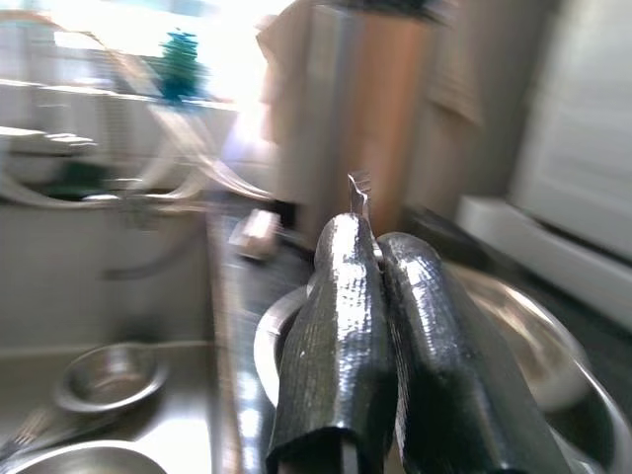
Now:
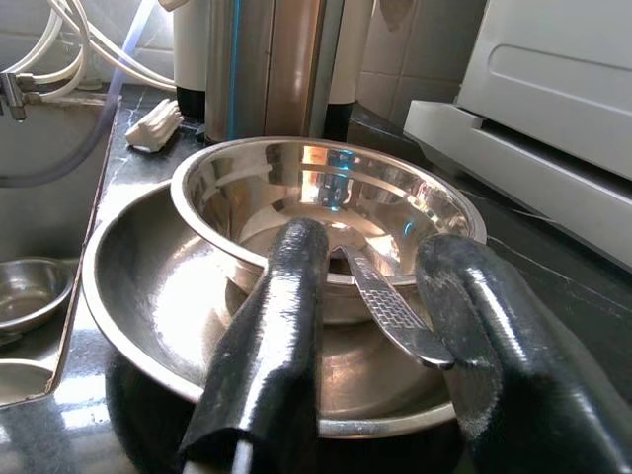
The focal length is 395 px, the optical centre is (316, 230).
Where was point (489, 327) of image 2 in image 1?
on the gripper
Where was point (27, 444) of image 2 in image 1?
out of view
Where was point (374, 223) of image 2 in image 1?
hidden
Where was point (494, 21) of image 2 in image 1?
[546, 139]
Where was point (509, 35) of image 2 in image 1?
[562, 151]
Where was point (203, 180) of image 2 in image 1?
hidden
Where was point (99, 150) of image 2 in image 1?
[195, 248]
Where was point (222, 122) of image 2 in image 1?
[320, 233]
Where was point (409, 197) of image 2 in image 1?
[503, 314]
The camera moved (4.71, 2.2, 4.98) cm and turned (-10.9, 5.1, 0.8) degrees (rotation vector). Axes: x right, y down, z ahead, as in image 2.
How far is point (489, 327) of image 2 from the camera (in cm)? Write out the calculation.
Same point in image 1: it moves with the camera, so can't triangulate
Depth by eye ~ 6.3 cm
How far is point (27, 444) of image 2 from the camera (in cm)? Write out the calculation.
Same point in image 1: out of view, so can't triangulate
Depth by eye ~ 12.0 cm
